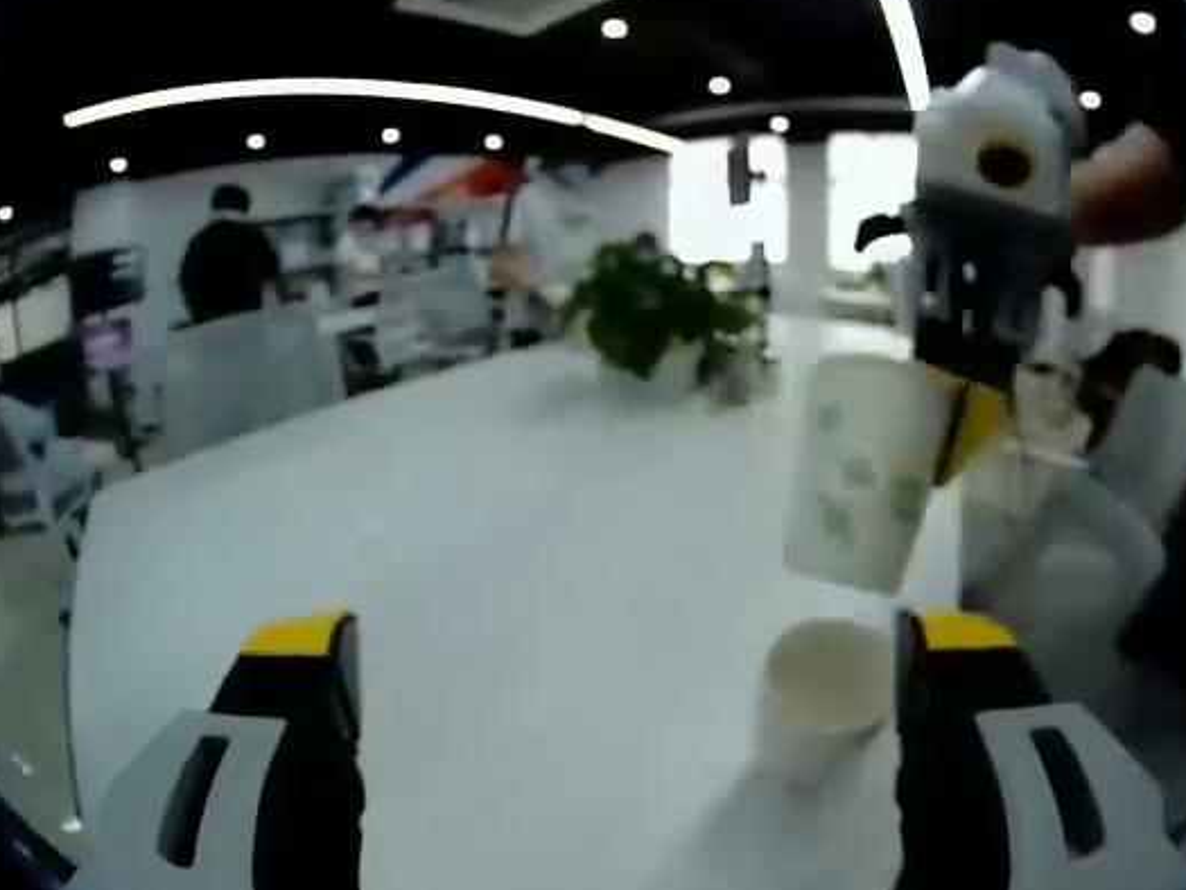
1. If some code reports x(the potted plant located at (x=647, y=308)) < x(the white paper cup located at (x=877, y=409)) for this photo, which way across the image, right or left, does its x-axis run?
right
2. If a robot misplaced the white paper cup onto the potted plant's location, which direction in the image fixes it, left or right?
right
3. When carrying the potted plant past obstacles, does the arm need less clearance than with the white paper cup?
no
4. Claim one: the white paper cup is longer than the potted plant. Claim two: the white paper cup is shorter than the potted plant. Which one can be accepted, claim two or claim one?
claim two
